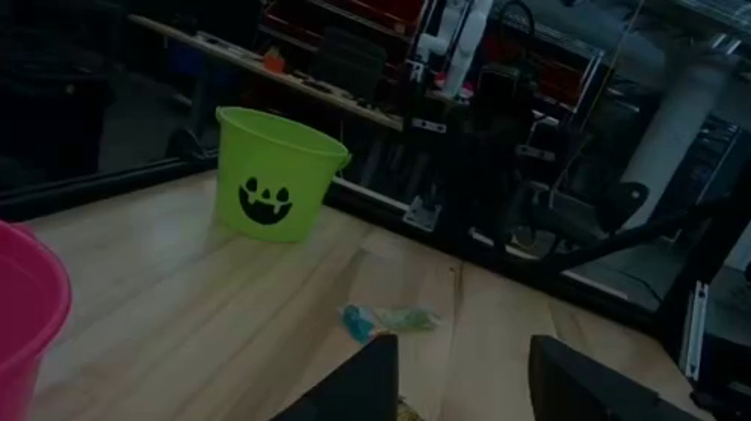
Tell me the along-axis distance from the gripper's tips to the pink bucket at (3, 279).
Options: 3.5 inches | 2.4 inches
3.5 inches
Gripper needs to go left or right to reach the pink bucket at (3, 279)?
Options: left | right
left
